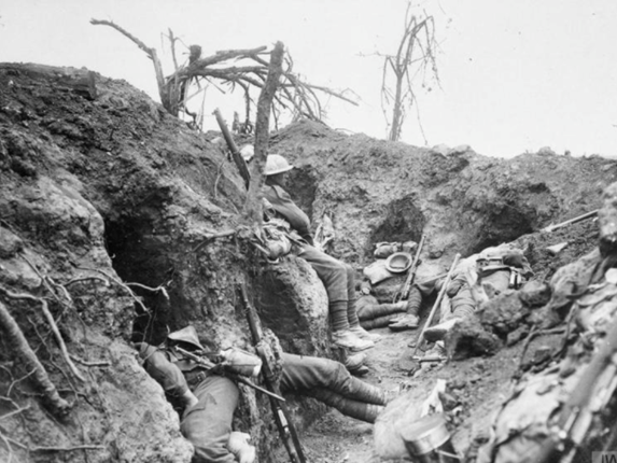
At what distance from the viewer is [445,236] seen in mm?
10430

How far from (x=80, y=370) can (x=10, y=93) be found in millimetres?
2807

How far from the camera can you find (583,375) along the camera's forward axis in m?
3.20

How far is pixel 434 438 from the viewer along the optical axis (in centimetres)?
355

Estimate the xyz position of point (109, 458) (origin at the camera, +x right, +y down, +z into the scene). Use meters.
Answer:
(-1.21, 1.38, 3.87)

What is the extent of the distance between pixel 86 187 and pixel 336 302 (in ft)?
11.6

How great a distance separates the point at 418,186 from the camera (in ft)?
36.7

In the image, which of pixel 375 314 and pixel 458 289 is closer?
pixel 458 289

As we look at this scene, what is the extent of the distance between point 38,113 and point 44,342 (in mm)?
2652

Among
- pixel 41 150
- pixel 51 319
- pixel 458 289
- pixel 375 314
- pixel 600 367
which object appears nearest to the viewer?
pixel 600 367

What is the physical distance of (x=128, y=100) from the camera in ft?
21.9

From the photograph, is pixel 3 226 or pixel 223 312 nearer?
pixel 3 226

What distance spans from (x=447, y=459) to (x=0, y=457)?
239cm

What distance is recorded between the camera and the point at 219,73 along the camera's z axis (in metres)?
10.5

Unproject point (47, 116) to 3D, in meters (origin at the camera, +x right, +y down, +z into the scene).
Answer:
(-2.33, -1.03, 5.71)

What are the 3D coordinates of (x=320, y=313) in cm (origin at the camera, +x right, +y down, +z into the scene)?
(14, 94, 724)

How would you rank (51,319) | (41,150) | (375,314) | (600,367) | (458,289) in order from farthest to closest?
(375,314)
(458,289)
(41,150)
(51,319)
(600,367)

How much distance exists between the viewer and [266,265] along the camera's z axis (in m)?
6.71

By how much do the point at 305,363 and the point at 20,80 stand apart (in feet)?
12.4

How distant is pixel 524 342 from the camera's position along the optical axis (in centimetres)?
382

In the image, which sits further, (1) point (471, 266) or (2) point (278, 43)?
(1) point (471, 266)

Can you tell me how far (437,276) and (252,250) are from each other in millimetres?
4174

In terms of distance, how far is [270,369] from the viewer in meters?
5.73
